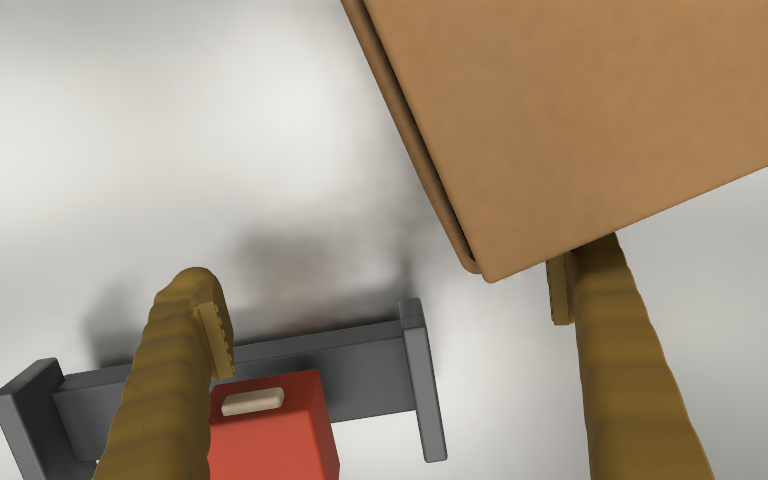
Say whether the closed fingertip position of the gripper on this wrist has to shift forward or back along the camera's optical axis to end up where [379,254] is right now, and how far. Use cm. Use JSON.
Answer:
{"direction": "forward", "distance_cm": 5.5}

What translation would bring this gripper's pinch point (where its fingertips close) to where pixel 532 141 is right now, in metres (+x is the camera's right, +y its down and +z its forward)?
(0.039, -0.043, -0.098)

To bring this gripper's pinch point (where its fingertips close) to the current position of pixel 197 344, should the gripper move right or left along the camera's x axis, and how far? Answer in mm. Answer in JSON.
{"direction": "left", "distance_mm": 65}

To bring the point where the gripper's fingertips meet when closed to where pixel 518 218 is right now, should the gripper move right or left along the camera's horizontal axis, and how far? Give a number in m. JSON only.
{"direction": "right", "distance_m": 0.036}

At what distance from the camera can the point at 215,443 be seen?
0.688 ft

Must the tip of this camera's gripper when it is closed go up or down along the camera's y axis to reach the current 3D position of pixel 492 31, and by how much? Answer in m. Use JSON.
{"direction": "up", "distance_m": 0.069}

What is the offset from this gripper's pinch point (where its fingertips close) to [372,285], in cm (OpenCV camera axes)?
(-0.7, 0.9, 6.0)

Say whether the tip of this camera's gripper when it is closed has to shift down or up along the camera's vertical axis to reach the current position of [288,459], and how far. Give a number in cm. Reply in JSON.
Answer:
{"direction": "down", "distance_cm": 7.3}

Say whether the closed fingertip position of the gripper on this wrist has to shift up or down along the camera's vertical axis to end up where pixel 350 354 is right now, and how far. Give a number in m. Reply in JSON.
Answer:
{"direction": "down", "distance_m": 0.042}

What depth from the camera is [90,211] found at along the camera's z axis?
0.280 metres

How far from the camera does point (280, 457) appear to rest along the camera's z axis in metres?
0.212

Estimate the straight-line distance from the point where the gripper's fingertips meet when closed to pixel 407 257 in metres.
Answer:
0.058

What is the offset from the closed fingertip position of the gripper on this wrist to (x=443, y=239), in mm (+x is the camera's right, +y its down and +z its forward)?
(33, -17, 54)

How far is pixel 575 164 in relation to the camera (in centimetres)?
13.7

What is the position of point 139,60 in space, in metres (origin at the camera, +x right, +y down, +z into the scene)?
(-0.123, -0.090, 0.259)

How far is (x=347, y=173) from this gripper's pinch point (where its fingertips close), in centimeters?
7.1

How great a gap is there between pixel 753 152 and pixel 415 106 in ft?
0.296

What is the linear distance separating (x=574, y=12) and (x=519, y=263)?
0.214ft

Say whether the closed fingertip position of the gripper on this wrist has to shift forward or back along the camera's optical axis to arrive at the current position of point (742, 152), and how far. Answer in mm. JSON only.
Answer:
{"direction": "back", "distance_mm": 97}

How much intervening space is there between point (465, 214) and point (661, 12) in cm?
6.8
